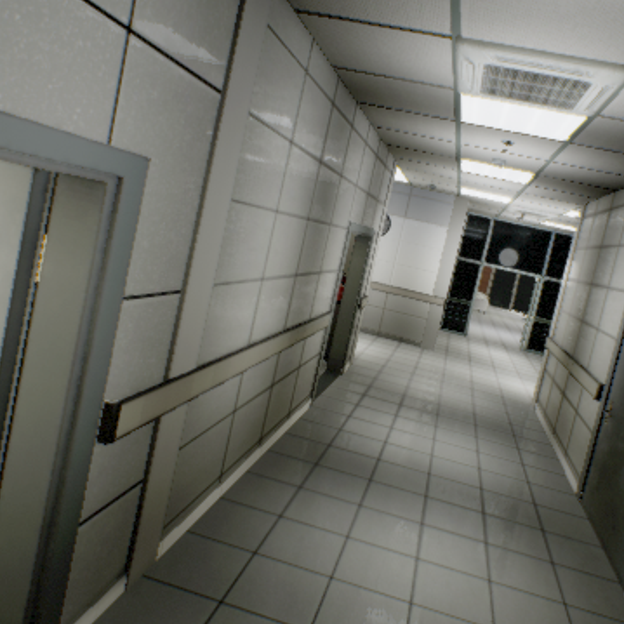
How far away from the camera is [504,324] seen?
65.5 feet

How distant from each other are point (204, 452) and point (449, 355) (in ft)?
28.1

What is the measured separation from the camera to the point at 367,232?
7.41m

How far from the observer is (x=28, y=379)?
2.26 meters

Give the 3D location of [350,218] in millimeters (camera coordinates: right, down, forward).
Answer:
(463, -1085, 6261)

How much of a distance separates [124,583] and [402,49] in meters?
3.45

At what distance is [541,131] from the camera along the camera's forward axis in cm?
452

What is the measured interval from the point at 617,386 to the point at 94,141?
4.81m

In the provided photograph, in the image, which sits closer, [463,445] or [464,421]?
[463,445]

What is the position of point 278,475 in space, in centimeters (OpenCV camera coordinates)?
(-24, 133, 473)

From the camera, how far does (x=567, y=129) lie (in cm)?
427

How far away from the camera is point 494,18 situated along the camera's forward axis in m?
2.62

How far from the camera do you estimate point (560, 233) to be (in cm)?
1379

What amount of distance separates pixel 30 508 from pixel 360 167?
4.78m

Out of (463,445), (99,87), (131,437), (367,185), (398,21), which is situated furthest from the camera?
(367,185)

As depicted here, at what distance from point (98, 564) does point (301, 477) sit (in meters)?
2.16

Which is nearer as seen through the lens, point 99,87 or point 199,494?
point 99,87

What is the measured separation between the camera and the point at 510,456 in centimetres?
622

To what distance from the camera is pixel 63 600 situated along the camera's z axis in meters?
2.56

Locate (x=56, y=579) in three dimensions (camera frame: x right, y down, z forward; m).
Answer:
(-1.01, 1.07, 2.46)

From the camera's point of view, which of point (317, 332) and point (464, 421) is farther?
point (464, 421)

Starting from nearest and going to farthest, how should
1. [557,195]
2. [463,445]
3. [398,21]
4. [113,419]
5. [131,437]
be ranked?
[113,419]
[131,437]
[398,21]
[463,445]
[557,195]

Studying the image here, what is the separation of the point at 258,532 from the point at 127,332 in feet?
6.47
